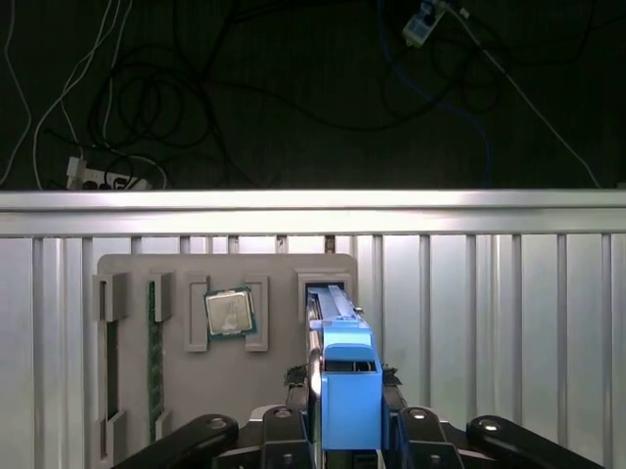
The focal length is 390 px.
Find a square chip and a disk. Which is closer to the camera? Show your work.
Square chip: pixel (230, 313), depth ≈ 29.8 cm
Disk: pixel (347, 392), depth ≈ 13.0 cm
Compare the depths: 13.0 < 29.8
Closer to the camera: disk
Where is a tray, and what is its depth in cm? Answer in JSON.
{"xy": [132, 275], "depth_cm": 30.6}
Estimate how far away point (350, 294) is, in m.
0.305
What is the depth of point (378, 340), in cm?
32.1
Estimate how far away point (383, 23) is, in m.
1.124
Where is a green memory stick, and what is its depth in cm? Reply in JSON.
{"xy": [153, 353], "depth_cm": 28.7}
